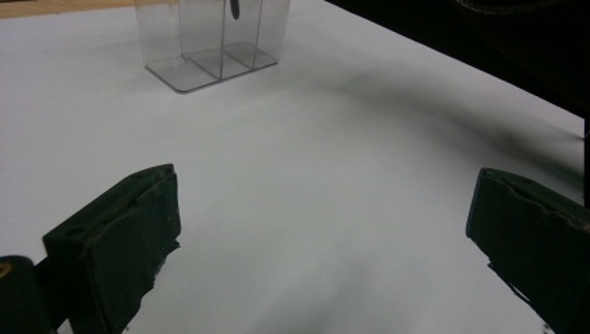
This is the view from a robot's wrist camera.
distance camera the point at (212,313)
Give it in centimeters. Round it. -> 14 centimeters
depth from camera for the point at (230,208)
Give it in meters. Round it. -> 0.18 meters
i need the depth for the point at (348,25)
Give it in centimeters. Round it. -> 48 centimeters
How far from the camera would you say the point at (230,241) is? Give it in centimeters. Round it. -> 17 centimeters
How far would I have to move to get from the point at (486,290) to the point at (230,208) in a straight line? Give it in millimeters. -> 160 millimeters
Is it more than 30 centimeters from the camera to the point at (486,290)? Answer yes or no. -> no
